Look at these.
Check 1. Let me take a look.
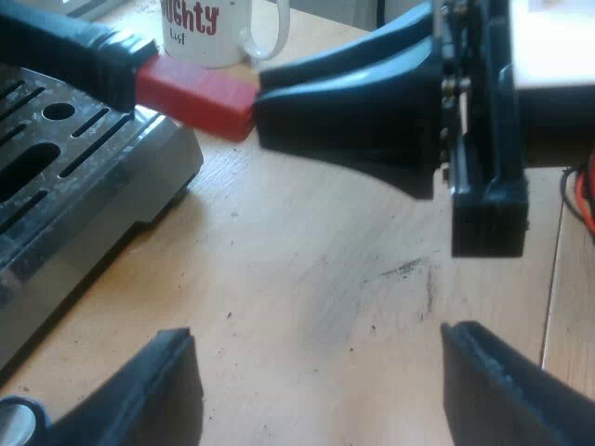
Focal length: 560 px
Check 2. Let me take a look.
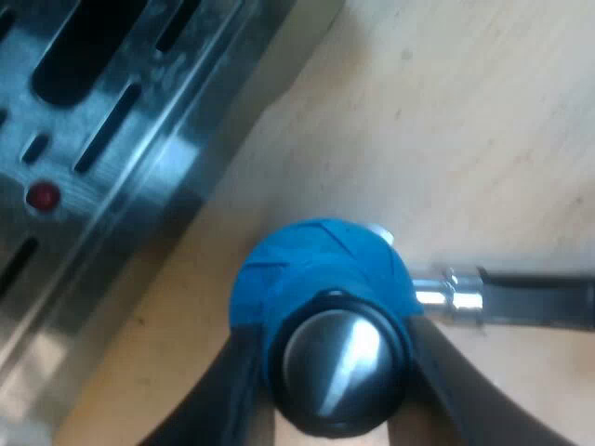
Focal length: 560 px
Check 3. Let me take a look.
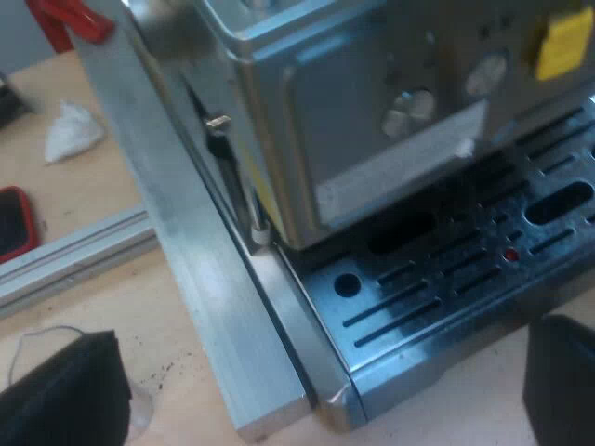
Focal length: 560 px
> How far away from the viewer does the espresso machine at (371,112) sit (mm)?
~180 mm
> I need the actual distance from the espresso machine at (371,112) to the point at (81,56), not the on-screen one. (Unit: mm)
~442 mm
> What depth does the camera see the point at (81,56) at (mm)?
~534 mm
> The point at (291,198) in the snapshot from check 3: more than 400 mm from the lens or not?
no
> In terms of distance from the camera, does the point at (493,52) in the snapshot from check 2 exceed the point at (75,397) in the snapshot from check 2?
yes
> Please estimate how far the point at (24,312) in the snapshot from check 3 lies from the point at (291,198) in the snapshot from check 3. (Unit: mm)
~361 mm
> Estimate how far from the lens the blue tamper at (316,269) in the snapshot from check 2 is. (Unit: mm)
~122 mm
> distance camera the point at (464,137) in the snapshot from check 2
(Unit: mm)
~250 mm
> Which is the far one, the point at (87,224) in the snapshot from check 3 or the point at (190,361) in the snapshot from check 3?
the point at (87,224) in the snapshot from check 3
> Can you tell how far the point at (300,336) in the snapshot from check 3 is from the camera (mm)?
~380 mm
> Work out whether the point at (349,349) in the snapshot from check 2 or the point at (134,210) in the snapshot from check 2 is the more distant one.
the point at (134,210) in the snapshot from check 2
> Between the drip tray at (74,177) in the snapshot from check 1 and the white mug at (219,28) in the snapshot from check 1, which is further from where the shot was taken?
the white mug
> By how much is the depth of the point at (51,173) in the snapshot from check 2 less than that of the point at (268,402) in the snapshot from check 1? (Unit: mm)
110 mm
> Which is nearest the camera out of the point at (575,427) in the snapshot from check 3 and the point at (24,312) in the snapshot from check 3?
the point at (575,427) in the snapshot from check 3
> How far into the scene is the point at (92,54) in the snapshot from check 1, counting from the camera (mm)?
~218 mm
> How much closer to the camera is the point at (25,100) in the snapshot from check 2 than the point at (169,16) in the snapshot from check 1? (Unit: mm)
304 mm
